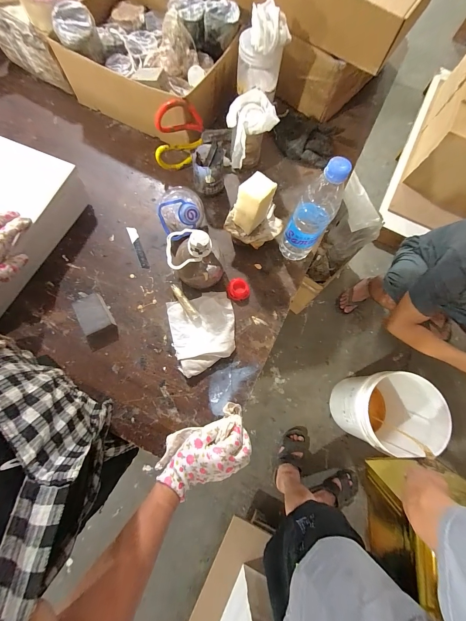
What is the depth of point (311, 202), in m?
0.415
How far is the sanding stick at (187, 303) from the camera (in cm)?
48.8
